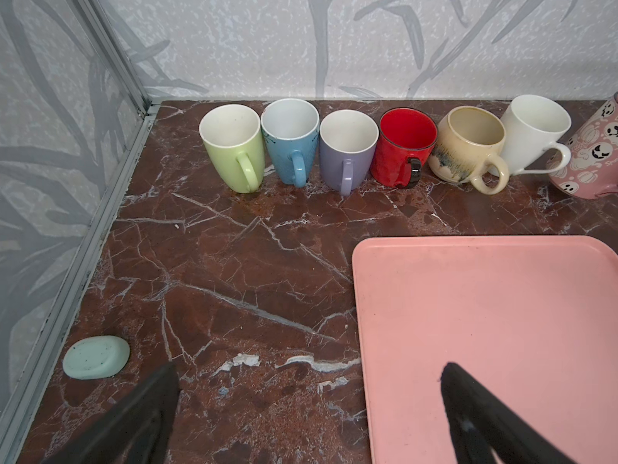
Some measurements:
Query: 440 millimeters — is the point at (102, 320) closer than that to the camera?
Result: yes
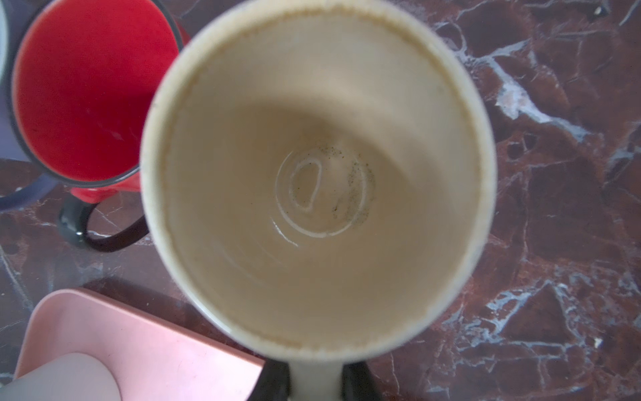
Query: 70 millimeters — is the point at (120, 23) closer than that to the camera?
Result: no
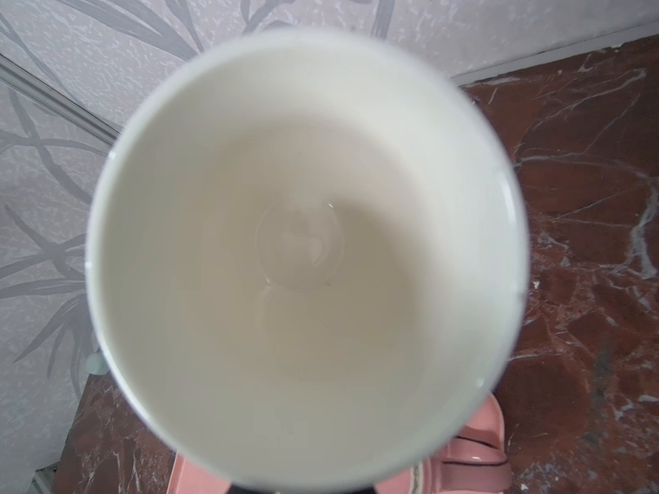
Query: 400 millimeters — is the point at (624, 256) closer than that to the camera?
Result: yes
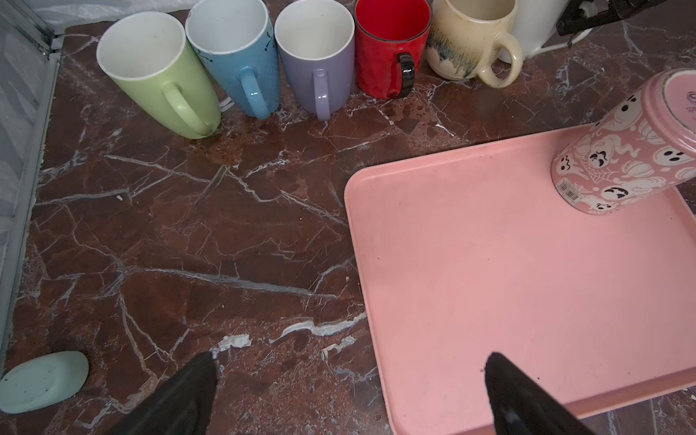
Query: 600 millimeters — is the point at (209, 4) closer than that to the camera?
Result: yes
